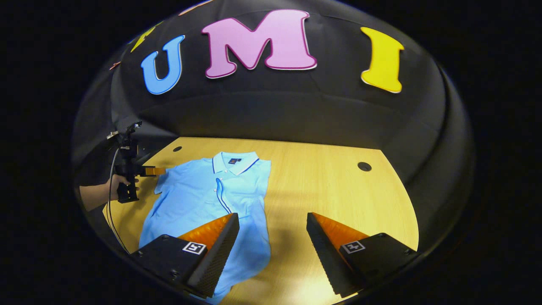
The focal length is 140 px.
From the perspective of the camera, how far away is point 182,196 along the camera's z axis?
1.094ft

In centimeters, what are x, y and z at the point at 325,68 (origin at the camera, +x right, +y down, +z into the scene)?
(15.9, -29.3, 30.1)

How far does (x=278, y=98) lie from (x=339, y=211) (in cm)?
42.0

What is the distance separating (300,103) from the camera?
41.6cm

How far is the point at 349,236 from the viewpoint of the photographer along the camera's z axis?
0.259 ft

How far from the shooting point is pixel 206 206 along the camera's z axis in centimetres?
30.6

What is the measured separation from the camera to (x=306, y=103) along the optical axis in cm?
41.1

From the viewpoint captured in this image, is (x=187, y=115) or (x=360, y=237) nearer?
(x=360, y=237)

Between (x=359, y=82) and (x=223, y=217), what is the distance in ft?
1.64

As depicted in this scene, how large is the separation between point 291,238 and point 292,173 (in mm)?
223

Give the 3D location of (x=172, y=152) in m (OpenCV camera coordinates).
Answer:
(-0.517, -0.020, 0.577)

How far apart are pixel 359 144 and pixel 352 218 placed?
378 millimetres

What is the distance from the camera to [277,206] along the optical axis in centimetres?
30.9

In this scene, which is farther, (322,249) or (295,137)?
(295,137)

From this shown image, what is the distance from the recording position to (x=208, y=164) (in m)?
0.46

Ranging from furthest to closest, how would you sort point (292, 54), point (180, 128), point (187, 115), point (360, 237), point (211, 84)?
1. point (180, 128)
2. point (187, 115)
3. point (211, 84)
4. point (292, 54)
5. point (360, 237)

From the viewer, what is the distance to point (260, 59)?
30.8 cm

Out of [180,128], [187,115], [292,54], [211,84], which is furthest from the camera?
[180,128]

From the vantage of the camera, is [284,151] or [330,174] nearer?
[330,174]

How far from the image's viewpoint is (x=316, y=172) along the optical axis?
0.41 metres

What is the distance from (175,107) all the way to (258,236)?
688 millimetres

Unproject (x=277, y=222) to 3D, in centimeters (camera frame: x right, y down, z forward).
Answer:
(1.4, 16.7, 27.0)

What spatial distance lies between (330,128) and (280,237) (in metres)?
0.44
